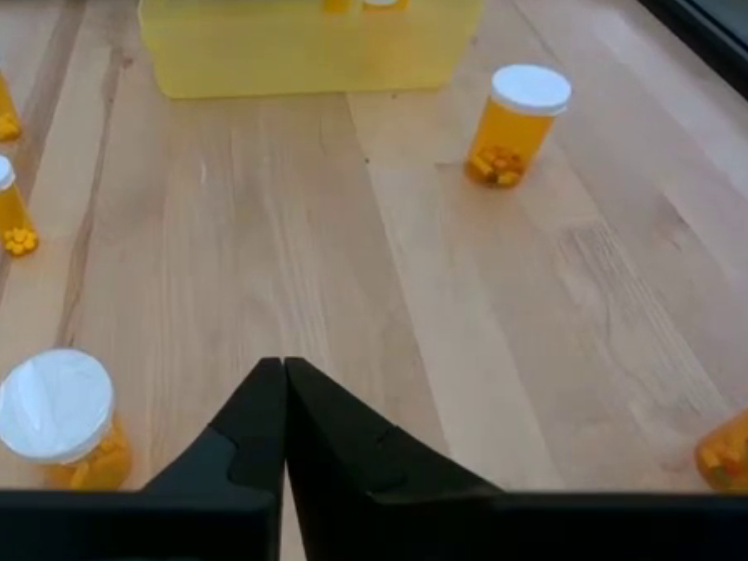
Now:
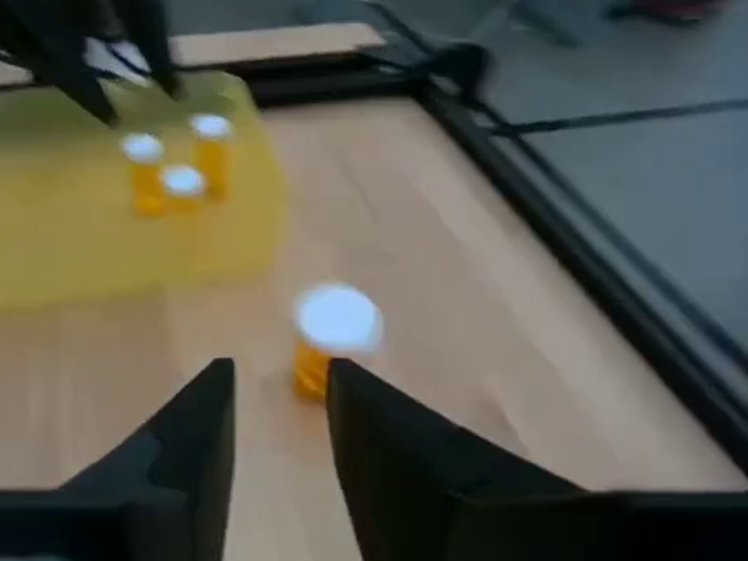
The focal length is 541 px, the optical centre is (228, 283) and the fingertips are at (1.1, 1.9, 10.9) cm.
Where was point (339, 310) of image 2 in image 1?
[532, 79]
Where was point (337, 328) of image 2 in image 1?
[533, 91]
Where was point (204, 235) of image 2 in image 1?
[388, 39]
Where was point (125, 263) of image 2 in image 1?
[319, 59]
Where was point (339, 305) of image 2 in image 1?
[530, 76]
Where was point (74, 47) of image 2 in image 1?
out of view
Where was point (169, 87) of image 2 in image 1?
out of view
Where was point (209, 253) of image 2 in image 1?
[394, 59]
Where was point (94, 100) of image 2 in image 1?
out of view
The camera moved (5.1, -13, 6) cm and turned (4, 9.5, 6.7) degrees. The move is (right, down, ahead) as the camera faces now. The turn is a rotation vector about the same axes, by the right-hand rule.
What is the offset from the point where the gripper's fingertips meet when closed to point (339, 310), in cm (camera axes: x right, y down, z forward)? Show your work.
In image 1: (532, 79)
Lens distortion: small
Corrected for the turn = (532, 79) rotated by (-4, -9.5, -6.7) degrees = (397, 108)
Disparity in y = 108 - 310 = -202 px
Pixels from centre = 108 - 283 = -175 px
Depth = (focal length · move down - pixels from centre · move ahead) / disparity = (541 · (-13) - (-175) · 6) / (-202) = (-7033 - (-1050)) / (-202) = -5983 / (-202) = 29.6 cm
Right of the camera = (x - centre x) · depth / focal length = (339 - 228) · 29.6 / 541 = 6.1 cm
Down from the camera = (y - centre y) · depth / focal length = (310 - 283) · 29.6 / 541 = 1.5 cm
Offset = (right, down, depth) - fingertips = (6.1, 1.5, 29.6) - (1.1, 1.9, 10.9) = (5.0, -0.4, 18.7) cm
Between the fingers? no
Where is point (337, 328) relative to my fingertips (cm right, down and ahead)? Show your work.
In image 1: (533, 91)
Lens distortion: small
Corrected for the turn = (533, 91) rotated by (-4, -9.5, -6.7) degrees = (399, 118)
Disparity in y = 118 - 328 = -210 px
Pixels from centre = 118 - 283 = -165 px
Depth = (focal length · move down - pixels from centre · move ahead) / disparity = (541 · (-13) - (-165) · 6) / (-210) = (-7033 - (-990)) / (-210) = -6043 / (-210) = 28.8 cm
Right of the camera = (x - centre x) · depth / focal length = (337 - 228) · 28.8 / 541 = 5.8 cm
Down from the camera = (y - centre y) · depth / focal length = (328 - 283) · 28.8 / 541 = 2.4 cm
Offset = (right, down, depth) - fingertips = (5.8, 2.4, 28.8) - (1.1, 1.9, 10.9) = (4.7, 0.5, 17.9) cm
Between the fingers? no
